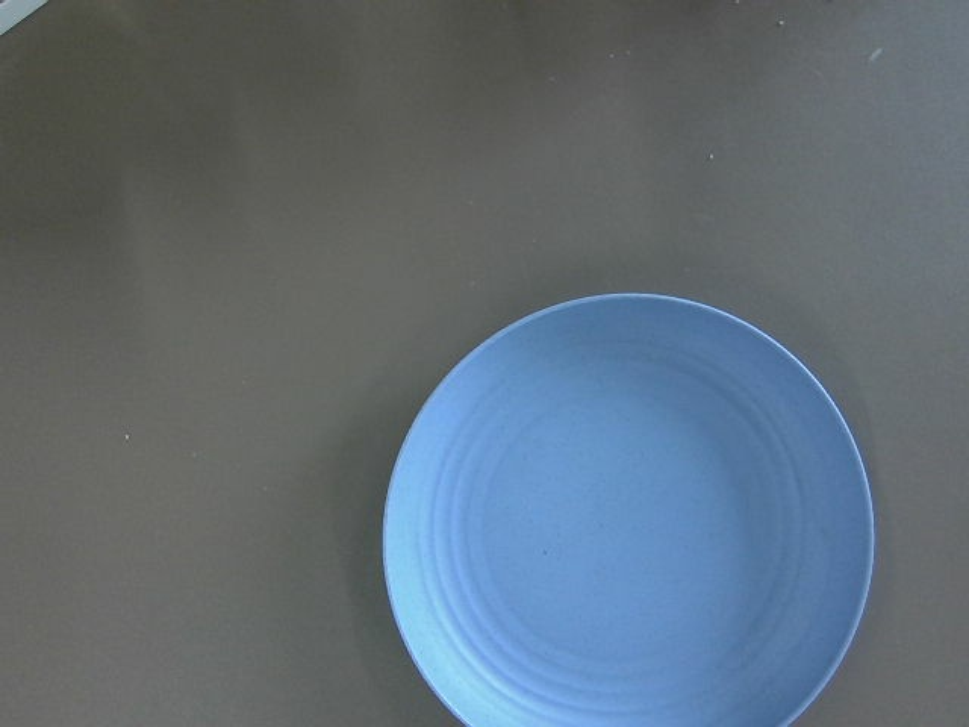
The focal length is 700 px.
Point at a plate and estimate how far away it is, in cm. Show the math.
Pixel: (630, 523)
Edges: (386, 510), (871, 510)
Size in the image = 871 - 386 = 485 px
True size ≈ 23.0 cm
Depth = focal length * true size / size in the image = 700 * 23.0 / 485 = 33.2 cm
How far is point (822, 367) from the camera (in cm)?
35.2
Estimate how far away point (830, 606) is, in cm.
33.7
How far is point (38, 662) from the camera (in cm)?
34.5
